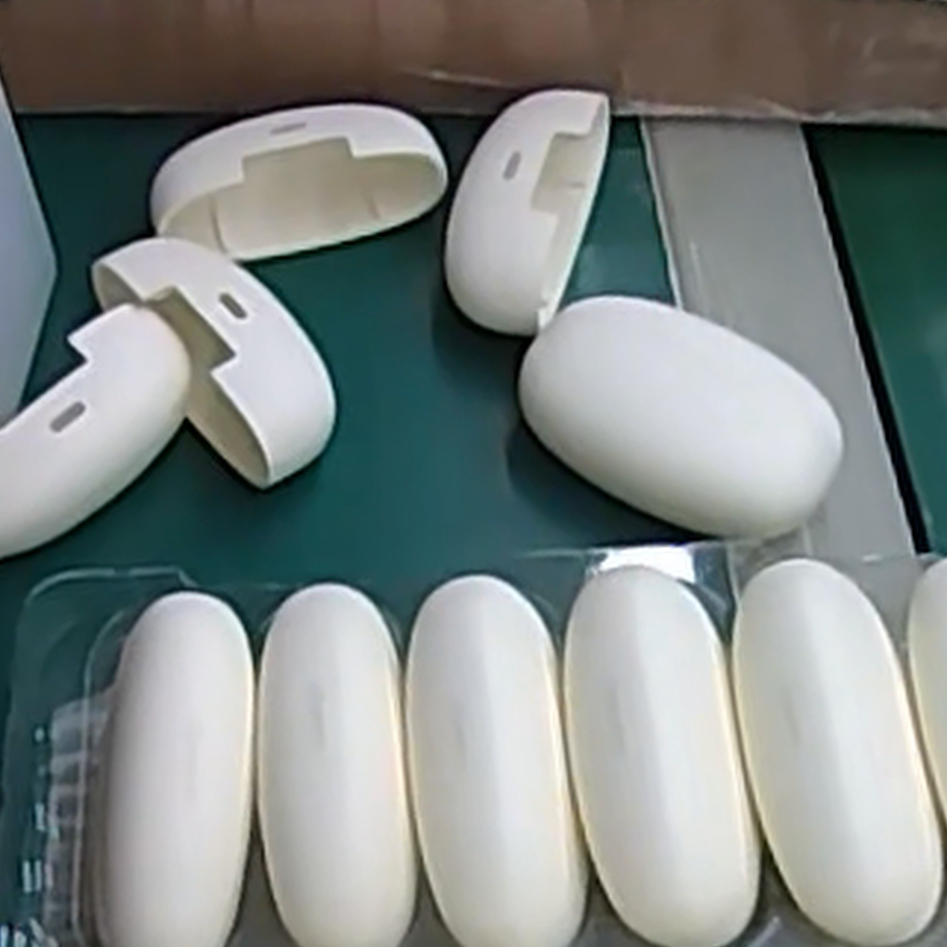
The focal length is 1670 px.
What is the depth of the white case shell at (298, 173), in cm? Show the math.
Endpoints: (150, 214), (441, 149)
True size ≈ 7.1 cm
Size in pixels = √((441 − 150)² + (214 − 149)²) = 298 px
Depth = focal length × true size / size in pixels = 1670 × 7.1 / 298 = 39.8 cm
